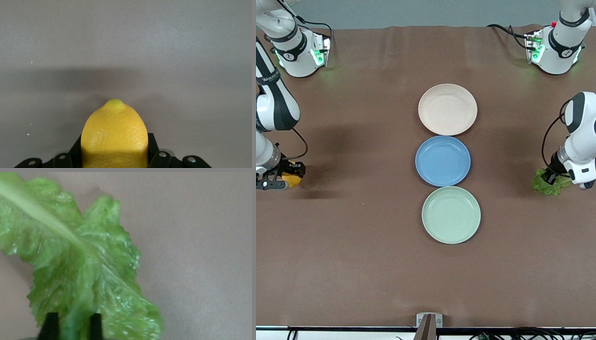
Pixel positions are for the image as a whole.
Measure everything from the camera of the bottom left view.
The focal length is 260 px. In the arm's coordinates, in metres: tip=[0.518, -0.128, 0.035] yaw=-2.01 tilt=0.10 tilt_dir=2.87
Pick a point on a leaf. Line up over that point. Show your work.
Leaf: at (68, 254)
Where the gripper would land: (73, 337)
Offset right in the image ≈ -0.002 m
Offset up in the image ≈ 0.056 m
Image right, in the arm's axes = (cos(yaw), sin(yaw)) = (cos(-2.01), sin(-2.01)) = (-0.425, -0.905)
Image up, in the arm's axes = (-sin(yaw), cos(yaw)) = (0.905, -0.425)
Move = offset right × image right + offset up × image up = -0.002 × (-0.425, -0.905) + 0.056 × (0.905, -0.425) = (0.052, -0.022) m
Goal = tip + move = (0.518, -0.128) + (0.052, -0.022) = (0.570, -0.150) m
Length of the move = √(0.052² + (-0.022)²) = 0.056 m
Already lined up (within 0.02 m)? 0.056 ≥ 0.02, so no
